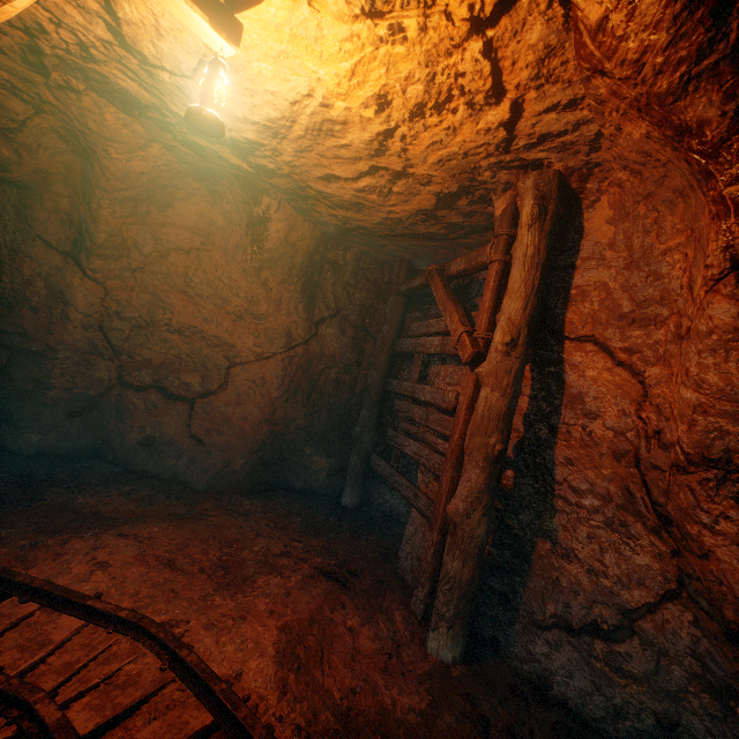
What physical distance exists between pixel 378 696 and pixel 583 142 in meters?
4.67

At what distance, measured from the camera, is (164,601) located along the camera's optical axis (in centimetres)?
312

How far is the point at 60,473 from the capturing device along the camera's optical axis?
5297 millimetres

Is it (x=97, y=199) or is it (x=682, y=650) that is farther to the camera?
(x=97, y=199)

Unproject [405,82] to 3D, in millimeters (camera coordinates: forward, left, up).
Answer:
(2711, -267, 2105)

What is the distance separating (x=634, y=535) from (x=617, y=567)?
32cm

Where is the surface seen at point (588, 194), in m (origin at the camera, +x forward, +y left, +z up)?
(3.41, -2.02, 1.61)

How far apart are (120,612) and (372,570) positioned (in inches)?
101

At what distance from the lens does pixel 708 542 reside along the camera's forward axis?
7.29 ft

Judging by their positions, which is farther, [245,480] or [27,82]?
[245,480]

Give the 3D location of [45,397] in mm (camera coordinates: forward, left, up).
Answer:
(5570, 4883, -426)

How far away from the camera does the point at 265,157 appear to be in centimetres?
415

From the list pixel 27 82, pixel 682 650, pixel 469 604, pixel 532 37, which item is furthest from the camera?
pixel 27 82

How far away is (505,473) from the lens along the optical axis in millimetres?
3379

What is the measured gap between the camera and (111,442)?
591 centimetres

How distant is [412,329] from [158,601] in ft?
15.2

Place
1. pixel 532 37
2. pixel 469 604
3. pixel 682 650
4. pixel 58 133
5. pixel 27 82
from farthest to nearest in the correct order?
pixel 58 133, pixel 27 82, pixel 469 604, pixel 682 650, pixel 532 37

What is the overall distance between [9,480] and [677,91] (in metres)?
7.49

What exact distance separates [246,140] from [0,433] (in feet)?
18.5

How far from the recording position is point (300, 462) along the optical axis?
675cm

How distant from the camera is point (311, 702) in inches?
102

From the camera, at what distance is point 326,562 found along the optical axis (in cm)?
430

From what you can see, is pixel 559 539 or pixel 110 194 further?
pixel 110 194
